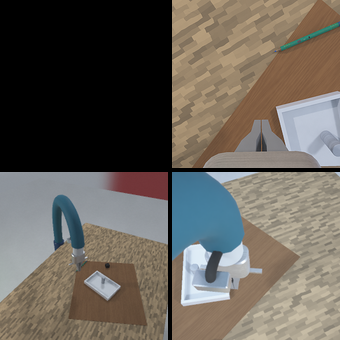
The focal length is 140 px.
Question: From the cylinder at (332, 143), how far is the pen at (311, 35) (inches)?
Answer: 7.8 inches.

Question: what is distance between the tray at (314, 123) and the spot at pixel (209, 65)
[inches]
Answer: 9.6 inches.

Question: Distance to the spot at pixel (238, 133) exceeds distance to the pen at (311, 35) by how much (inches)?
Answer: 1.6 inches.

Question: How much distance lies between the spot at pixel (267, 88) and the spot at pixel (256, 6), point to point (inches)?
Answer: 6.2 inches.

